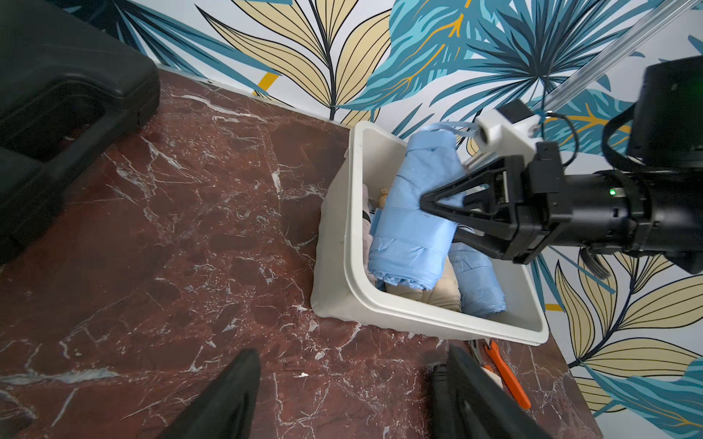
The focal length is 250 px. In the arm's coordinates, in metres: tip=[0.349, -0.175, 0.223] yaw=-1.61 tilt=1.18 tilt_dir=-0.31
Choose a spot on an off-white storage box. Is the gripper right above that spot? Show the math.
Off-white storage box: pixel (415, 318)
Spot straight below the gripper: (233, 389)
Error right in the picture ~ 0.108 m
Error up in the picture ~ 0.045 m
Picture right, in the arm's axes = (cos(yaw), sin(yaw)) = (cos(-1.61), sin(-1.61)) = (-0.039, -0.999)
Picture up, in the arm's axes = (-sin(yaw), cos(yaw)) = (0.999, -0.039)
Move = error right * picture right + error up * picture up = 0.108 * (-0.039, -0.999) + 0.045 * (0.999, -0.039) = (0.041, -0.110) m
Goal = tip + move = (0.349, -0.175) + (0.041, -0.110) = (0.390, -0.285) m
Distance to move = sqrt(0.041**2 + (-0.110)**2) = 0.117 m
Lined up (within 0.02 m)? 0.117 >= 0.02, so no
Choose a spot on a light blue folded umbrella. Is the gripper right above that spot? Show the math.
Light blue folded umbrella: pixel (406, 231)
Spot straight below the gripper: (233, 389)
Error right in the picture ~ 0.096 m
Error up in the picture ~ 0.116 m
Picture right, in the arm's axes = (cos(yaw), sin(yaw)) = (cos(-1.61), sin(-1.61)) = (-0.039, -0.999)
Picture up, in the arm's axes = (-sin(yaw), cos(yaw)) = (0.999, -0.039)
Move = error right * picture right + error up * picture up = 0.096 * (-0.039, -0.999) + 0.116 * (0.999, -0.039) = (0.112, -0.100) m
Goal = tip + move = (0.349, -0.175) + (0.112, -0.100) = (0.461, -0.275) m
Distance to move = sqrt(0.112**2 + (-0.100)**2) = 0.150 m
Lined up (within 0.02 m)? 0.150 >= 0.02, so no
